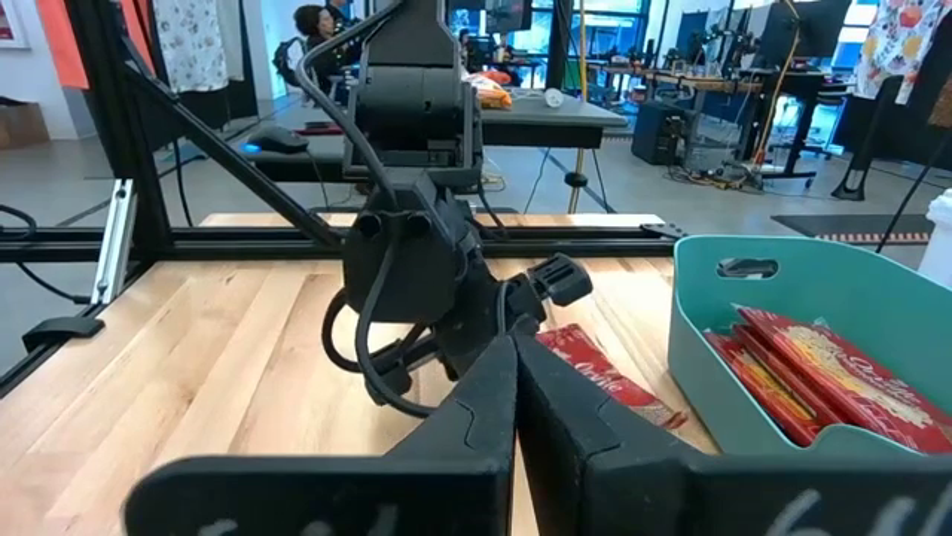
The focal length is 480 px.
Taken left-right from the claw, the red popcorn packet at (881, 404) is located 267mm to the right.
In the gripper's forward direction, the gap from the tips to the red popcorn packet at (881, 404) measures 176mm.
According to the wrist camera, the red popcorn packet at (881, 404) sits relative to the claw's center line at 144mm down.
